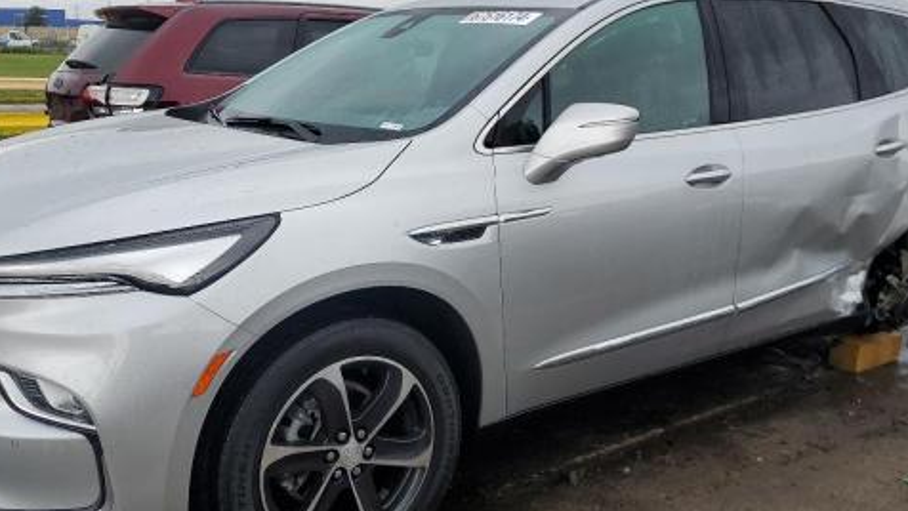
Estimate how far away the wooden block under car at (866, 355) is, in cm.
501.6
